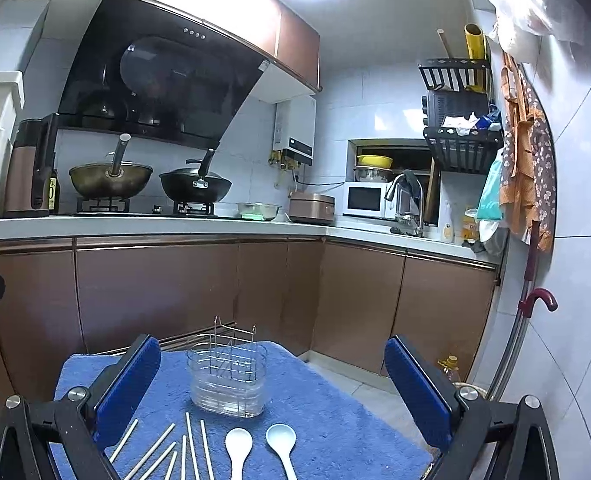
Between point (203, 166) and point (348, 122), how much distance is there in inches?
56.09

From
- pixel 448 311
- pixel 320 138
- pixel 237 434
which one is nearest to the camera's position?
pixel 237 434

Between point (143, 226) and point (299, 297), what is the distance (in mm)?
863

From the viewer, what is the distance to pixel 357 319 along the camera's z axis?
4.289 ft

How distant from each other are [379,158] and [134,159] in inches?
61.82

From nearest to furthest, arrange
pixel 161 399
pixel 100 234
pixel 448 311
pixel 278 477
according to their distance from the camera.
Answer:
pixel 278 477
pixel 161 399
pixel 100 234
pixel 448 311

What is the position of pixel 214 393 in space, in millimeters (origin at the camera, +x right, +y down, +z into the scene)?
(-139, 268, 394)

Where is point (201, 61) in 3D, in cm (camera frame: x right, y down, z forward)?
(-37.7, -77.3, 90.1)

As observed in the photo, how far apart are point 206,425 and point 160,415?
0.293ft

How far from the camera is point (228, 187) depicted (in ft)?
3.655

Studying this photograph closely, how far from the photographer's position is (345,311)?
135.3cm

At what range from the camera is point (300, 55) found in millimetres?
1313

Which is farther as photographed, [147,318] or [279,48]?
[279,48]

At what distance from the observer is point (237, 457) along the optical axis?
296 millimetres

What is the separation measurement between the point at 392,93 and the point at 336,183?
853mm

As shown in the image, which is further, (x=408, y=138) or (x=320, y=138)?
(x=320, y=138)

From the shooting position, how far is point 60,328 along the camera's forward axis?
445 millimetres

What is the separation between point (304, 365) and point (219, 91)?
119.4 centimetres

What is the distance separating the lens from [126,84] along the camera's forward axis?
2.319 feet

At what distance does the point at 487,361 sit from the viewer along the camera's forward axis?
0.762 meters

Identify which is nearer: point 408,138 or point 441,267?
point 441,267

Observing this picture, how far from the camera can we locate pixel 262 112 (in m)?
1.711

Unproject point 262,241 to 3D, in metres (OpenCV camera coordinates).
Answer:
(-0.128, 0.007, 1.039)
